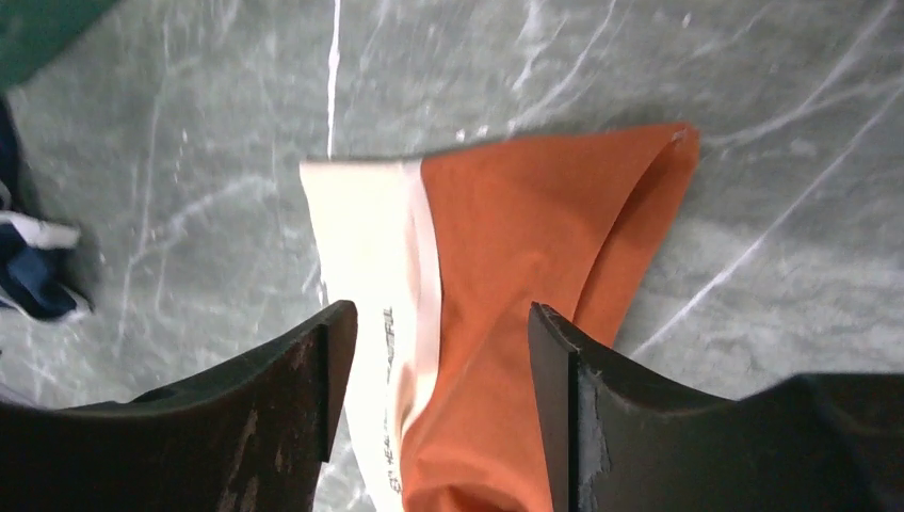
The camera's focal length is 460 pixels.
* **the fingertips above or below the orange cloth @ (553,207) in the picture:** below
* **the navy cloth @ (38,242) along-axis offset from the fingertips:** 12.2 cm
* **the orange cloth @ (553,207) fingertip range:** 7.5 cm
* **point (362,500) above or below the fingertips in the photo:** below
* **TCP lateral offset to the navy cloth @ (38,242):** left: 28.0 cm
